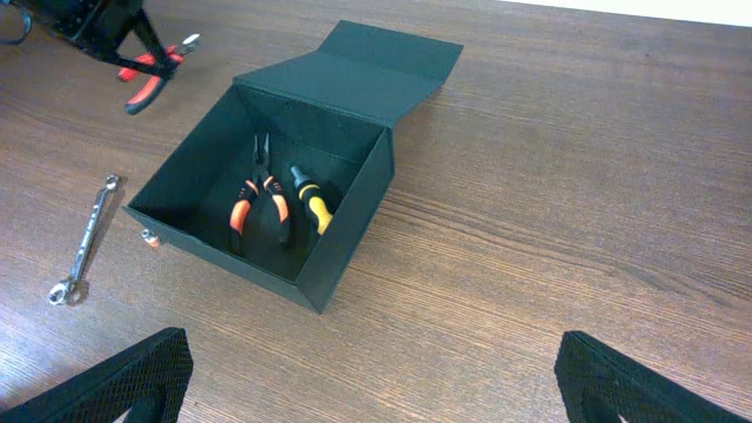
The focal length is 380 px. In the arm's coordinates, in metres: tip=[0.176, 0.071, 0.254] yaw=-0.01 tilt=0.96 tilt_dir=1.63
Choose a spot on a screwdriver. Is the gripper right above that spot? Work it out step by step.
Screwdriver: pixel (307, 188)
Going straight down, the gripper lands at: (401, 409)
Offset right in the image ≈ -0.095 m
Offset up in the image ≈ 0.212 m
Image right, in the arm's axes = (cos(yaw), sin(yaw)) = (cos(-0.01), sin(-0.01)) = (1.000, -0.010)
Image up, in the arm's axes = (-sin(yaw), cos(yaw)) = (0.010, 1.000)
Move = offset right × image right + offset up × image up = -0.095 × (1.000, -0.010) + 0.212 × (0.010, 1.000) = (-0.093, 0.213) m
Goal = tip + move = (0.176, 0.071) + (-0.093, 0.213) = (0.083, 0.284) m
Length of the move = √((-0.093)² + 0.213²) = 0.232 m
Lined up (within 0.02 m)? 0.232 ≥ 0.02, so no
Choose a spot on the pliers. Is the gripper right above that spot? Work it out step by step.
Pliers: pixel (262, 180)
Going straight down, the gripper lands at: (401, 409)
Offset right in the image ≈ -0.156 m
Offset up in the image ≈ 0.238 m
Image right, in the arm's axes = (cos(yaw), sin(yaw)) = (cos(-0.01), sin(-0.01)) = (1.000, -0.010)
Image up, in the arm's axes = (-sin(yaw), cos(yaw)) = (0.010, 1.000)
Move = offset right × image right + offset up × image up = -0.156 × (1.000, -0.010) + 0.238 × (0.010, 1.000) = (-0.154, 0.240) m
Goal = tip + move = (0.176, 0.071) + (-0.154, 0.240) = (0.022, 0.311) m
Length of the move = √((-0.154)² + 0.240²) = 0.285 m
Lined up (within 0.02 m)? 0.285 ≥ 0.02, so no
